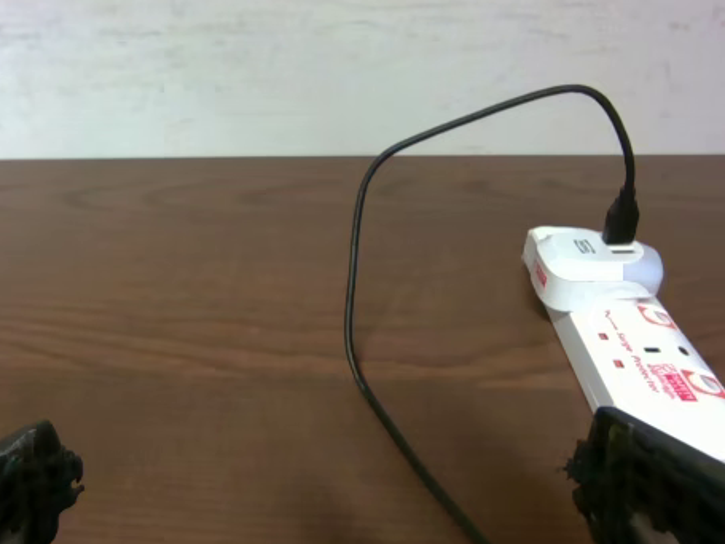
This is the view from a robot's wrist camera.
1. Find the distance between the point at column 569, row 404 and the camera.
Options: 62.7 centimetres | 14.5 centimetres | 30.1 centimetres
30.1 centimetres
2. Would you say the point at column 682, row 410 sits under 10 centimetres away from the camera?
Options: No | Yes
No
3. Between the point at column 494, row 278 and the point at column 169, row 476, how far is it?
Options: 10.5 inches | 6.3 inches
10.5 inches
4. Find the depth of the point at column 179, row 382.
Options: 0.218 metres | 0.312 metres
0.312 metres
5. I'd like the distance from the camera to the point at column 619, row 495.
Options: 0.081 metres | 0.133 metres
0.081 metres
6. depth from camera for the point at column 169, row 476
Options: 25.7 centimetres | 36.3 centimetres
25.7 centimetres
